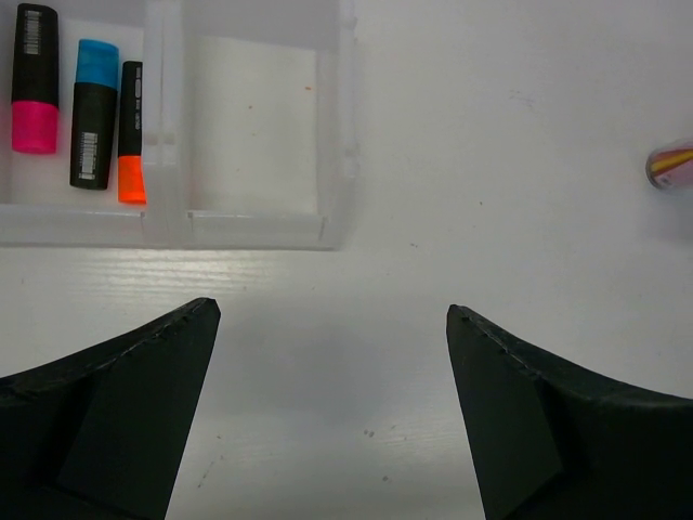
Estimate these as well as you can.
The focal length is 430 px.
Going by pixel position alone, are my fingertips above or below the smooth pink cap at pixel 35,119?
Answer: Below.
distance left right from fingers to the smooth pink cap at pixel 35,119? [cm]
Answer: Left 20.6cm.
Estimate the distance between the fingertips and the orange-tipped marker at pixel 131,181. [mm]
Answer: About 220mm.
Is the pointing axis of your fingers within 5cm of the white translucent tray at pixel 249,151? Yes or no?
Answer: No.
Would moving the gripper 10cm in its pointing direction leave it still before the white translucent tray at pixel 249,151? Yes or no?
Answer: Yes.
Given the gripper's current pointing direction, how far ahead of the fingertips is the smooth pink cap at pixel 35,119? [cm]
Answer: About 17.2cm.
